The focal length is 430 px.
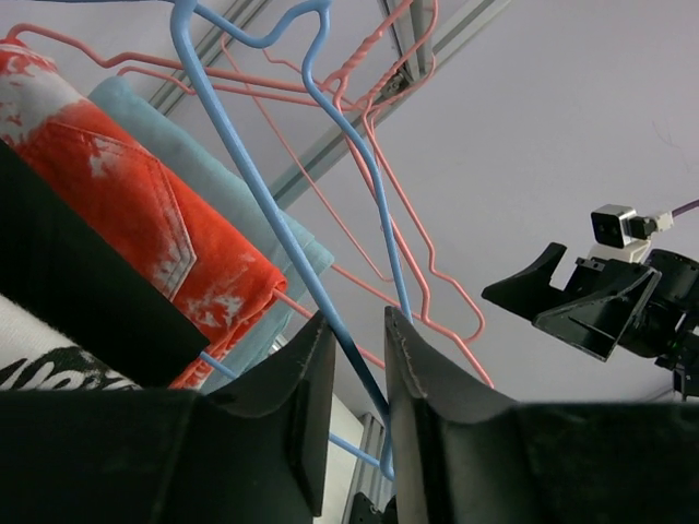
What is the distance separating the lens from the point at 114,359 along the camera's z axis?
203mm

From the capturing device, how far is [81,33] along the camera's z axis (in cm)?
53.3

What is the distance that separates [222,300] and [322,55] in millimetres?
601

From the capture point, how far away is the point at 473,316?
2.648 feet

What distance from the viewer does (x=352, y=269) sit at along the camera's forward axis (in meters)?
0.823

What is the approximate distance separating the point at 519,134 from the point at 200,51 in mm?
579

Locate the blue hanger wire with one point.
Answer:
(269,206)

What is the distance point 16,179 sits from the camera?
195 mm

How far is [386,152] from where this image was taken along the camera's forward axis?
75.5 cm

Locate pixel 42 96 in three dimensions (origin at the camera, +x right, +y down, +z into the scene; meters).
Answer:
(-0.196, -0.104, 0.264)

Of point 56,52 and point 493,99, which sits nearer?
point 56,52

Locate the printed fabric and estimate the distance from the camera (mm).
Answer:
[44, 361], 137 mm

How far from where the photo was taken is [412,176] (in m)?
0.759

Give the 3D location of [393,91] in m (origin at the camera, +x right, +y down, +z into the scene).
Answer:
(0.051, -0.227, 0.563)

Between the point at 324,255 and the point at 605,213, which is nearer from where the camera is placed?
the point at 324,255

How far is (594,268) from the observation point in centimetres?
47.1

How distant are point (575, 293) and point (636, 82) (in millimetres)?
409

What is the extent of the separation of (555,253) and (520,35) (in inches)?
15.22

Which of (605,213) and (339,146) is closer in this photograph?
(605,213)
